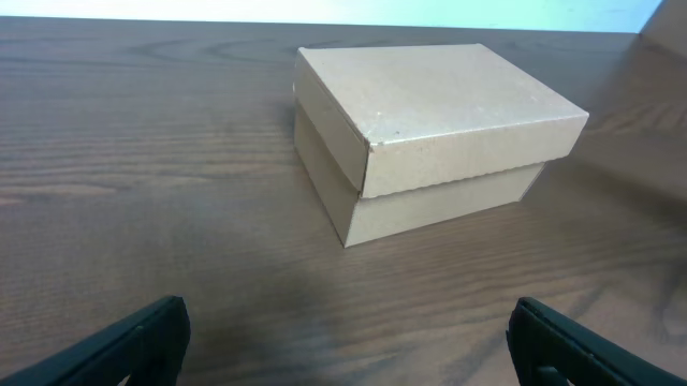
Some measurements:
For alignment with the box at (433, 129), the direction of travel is right.
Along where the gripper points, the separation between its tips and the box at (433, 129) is 0.144 m.
